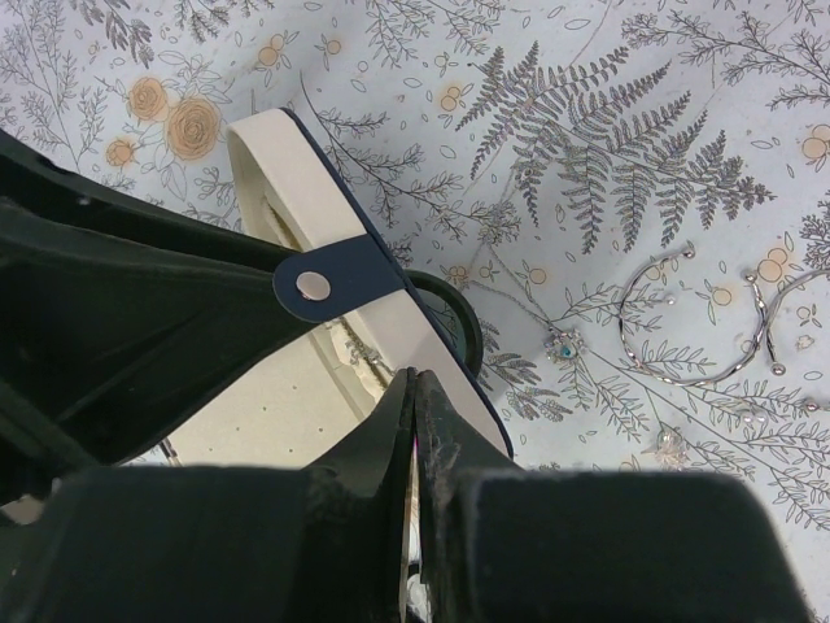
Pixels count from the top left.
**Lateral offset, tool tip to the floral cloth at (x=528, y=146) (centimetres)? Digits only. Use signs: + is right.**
+5.7

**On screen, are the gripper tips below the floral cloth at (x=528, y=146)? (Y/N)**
Y

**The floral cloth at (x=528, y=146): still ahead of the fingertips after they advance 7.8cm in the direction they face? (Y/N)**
Y

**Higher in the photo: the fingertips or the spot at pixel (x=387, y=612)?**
the fingertips

